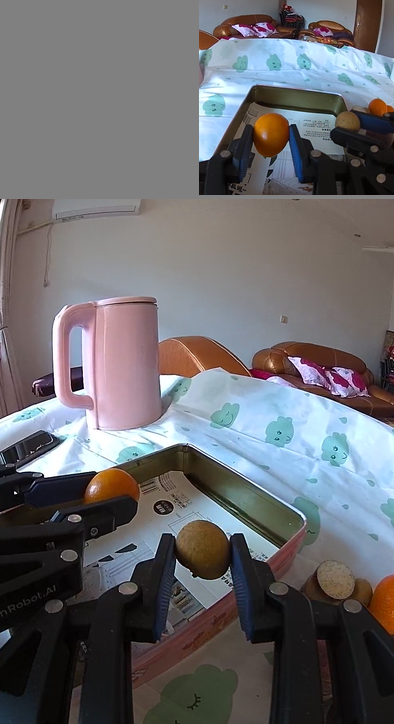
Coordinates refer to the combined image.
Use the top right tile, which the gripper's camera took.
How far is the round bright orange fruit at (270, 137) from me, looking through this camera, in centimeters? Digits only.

10

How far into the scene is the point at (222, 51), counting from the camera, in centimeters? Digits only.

33

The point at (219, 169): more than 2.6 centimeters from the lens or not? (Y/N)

Y

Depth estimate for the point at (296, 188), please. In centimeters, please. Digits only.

13

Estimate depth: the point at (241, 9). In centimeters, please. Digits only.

246

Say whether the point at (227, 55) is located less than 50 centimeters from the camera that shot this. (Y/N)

Y

